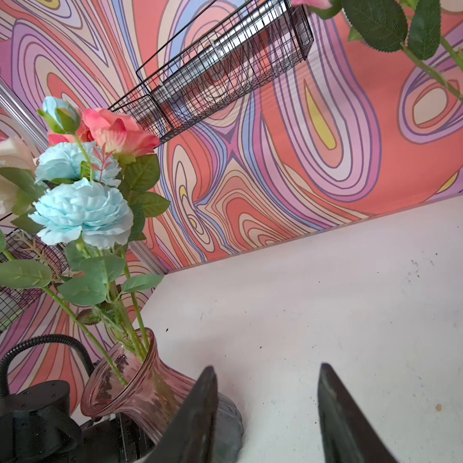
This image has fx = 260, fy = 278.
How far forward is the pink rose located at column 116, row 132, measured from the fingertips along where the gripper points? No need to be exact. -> 26 centimeters
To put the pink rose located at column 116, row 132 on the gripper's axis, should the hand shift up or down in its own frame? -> Up
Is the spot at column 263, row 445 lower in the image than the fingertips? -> Yes
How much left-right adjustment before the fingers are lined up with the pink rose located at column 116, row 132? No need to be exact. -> Left by 17 centimeters
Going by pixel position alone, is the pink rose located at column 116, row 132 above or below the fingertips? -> Above
